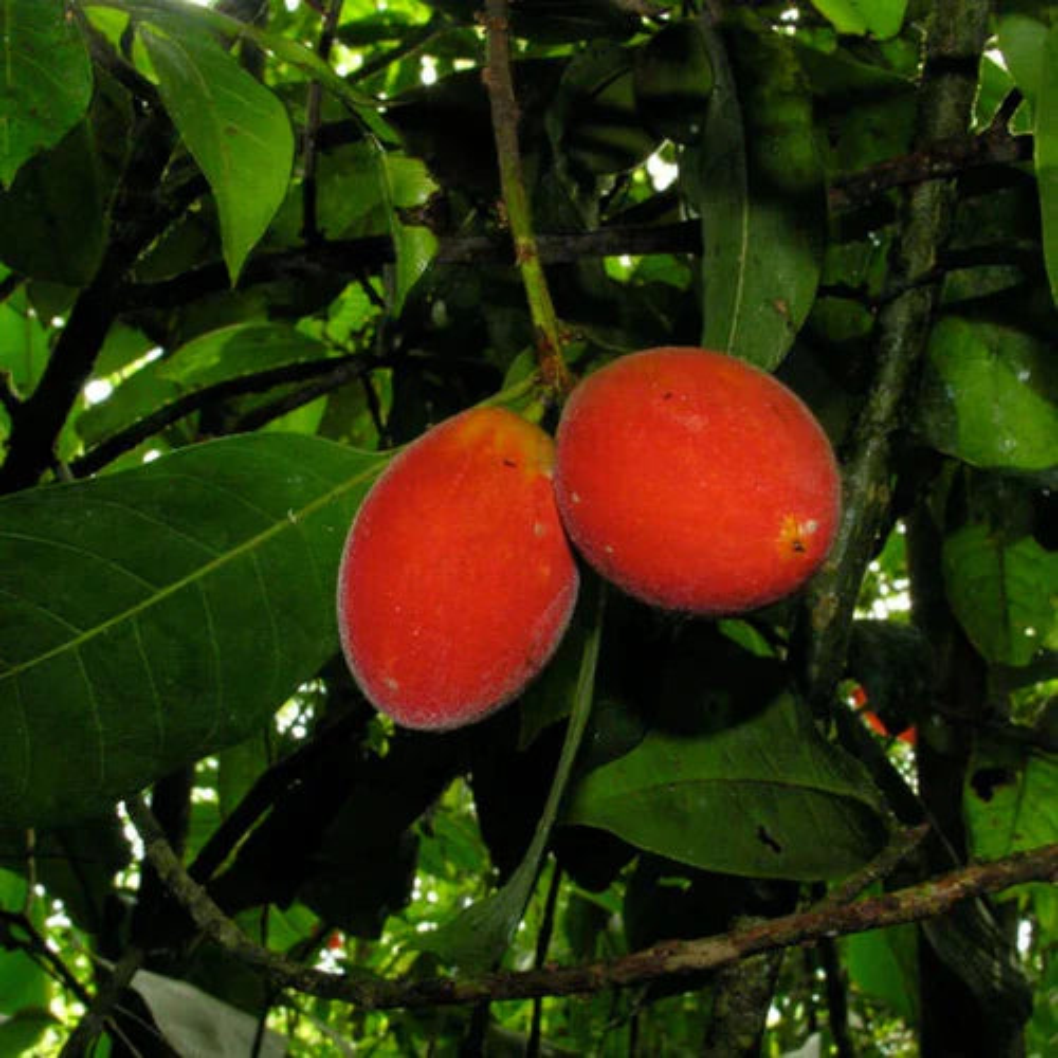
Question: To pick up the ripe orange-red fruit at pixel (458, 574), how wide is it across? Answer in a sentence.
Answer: A grasp on the ripe orange-red fruit at pixel (458, 574) requires a jaw opening of about 0.042 metres.

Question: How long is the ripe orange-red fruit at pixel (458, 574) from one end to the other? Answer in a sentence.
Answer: The maximum extent of the ripe orange-red fruit at pixel (458, 574) is roughly 0.060 metres.

